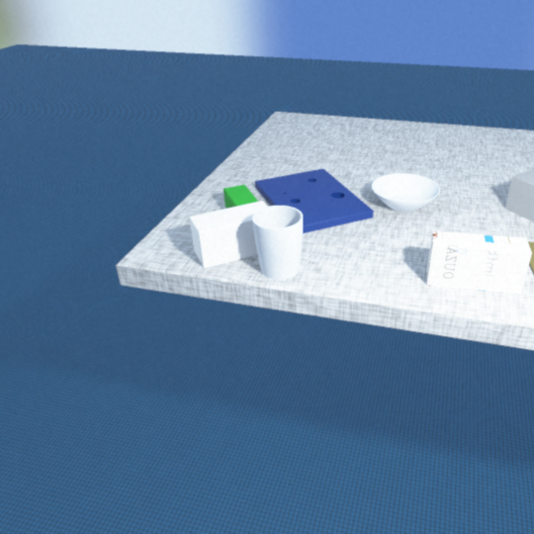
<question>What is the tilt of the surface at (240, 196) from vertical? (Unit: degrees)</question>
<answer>90</answer>
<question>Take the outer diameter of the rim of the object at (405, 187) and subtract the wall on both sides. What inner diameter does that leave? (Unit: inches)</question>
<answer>3.3</answer>
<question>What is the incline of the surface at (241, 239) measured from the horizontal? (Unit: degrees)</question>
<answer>90</answer>
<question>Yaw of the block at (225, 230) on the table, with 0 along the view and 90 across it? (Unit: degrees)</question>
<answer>70</answer>
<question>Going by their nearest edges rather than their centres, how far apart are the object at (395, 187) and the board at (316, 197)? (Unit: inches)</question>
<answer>0.7</answer>
